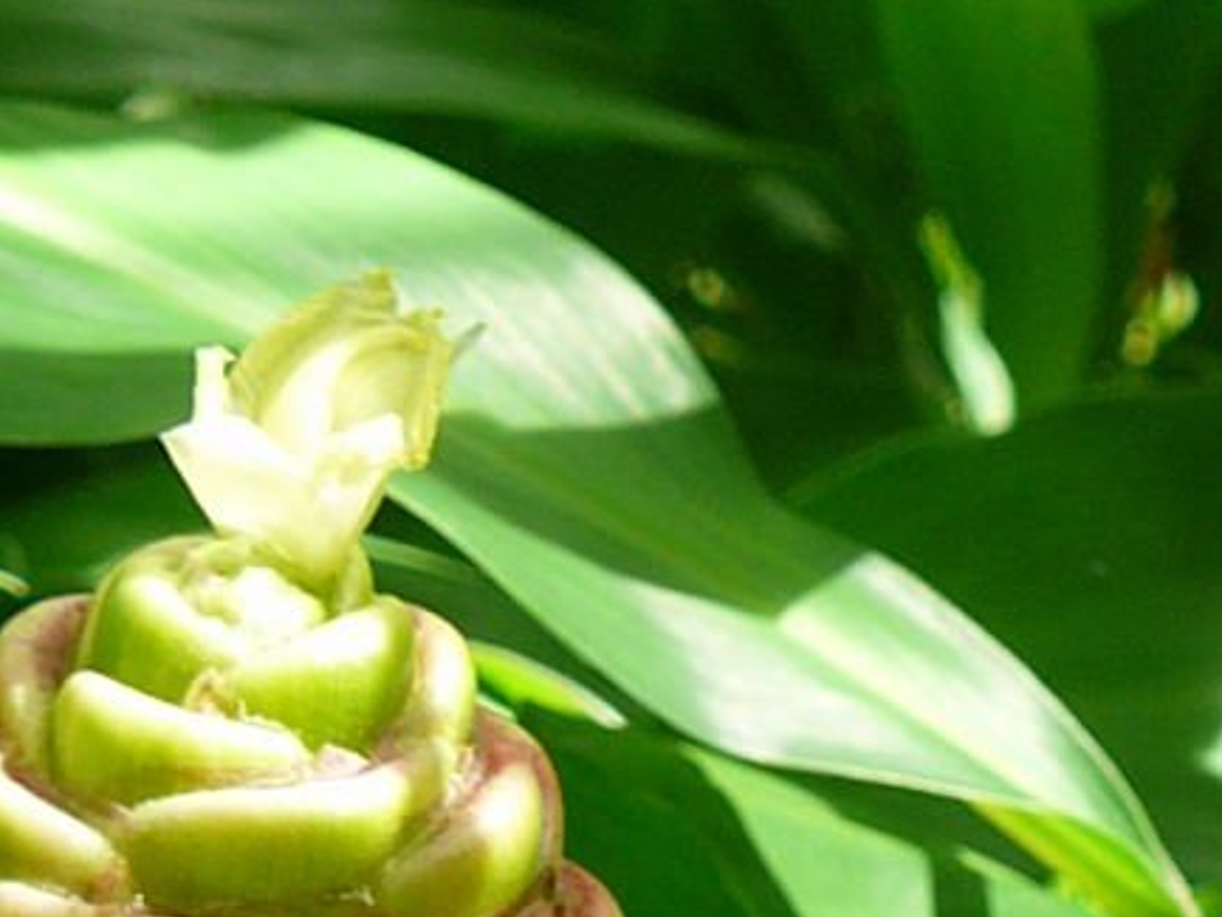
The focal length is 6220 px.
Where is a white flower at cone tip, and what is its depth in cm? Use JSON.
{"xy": [314, 424], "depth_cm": 33.1}
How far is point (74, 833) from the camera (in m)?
0.318
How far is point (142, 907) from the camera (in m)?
0.318
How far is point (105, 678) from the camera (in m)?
0.322
